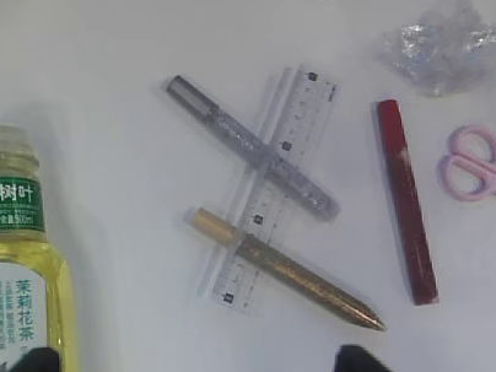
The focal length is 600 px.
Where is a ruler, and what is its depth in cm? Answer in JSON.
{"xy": [306, 107], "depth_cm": 37.6}
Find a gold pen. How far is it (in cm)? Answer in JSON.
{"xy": [334, 298], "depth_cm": 35.6}
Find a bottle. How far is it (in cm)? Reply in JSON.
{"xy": [4, 295], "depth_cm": 27.8}
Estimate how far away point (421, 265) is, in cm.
37.1
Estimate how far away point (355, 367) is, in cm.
10.7
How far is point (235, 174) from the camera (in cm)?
37.3
